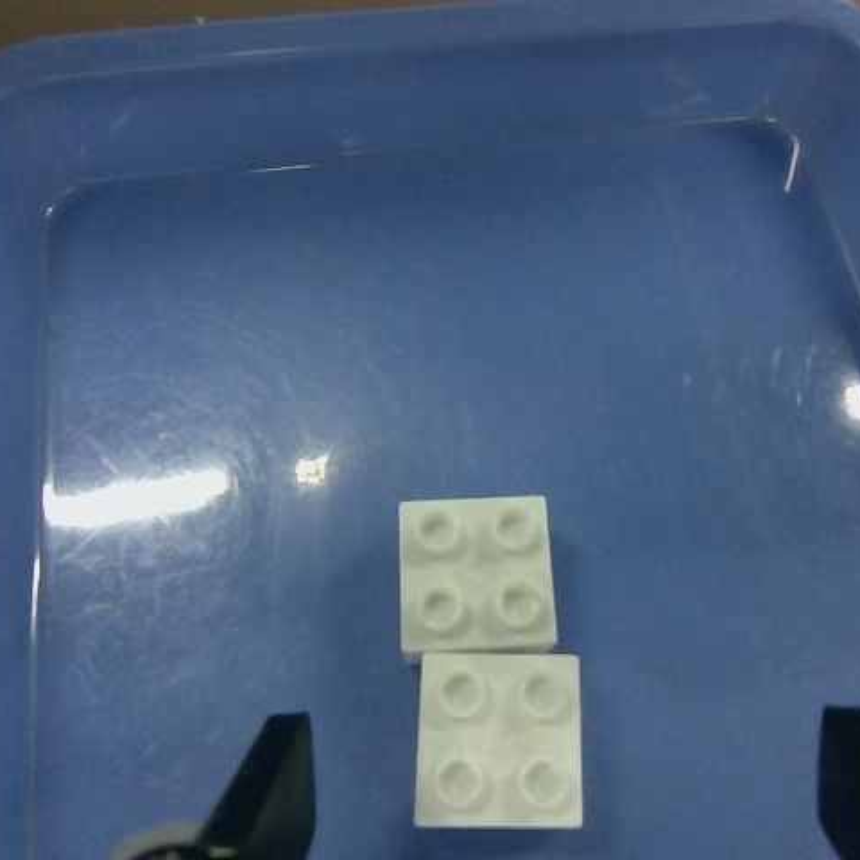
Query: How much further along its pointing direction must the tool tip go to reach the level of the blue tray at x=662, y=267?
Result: 8.5 centimeters
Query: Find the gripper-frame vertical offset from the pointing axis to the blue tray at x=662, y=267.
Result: up 9.4 centimeters
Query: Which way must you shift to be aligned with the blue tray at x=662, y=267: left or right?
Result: right
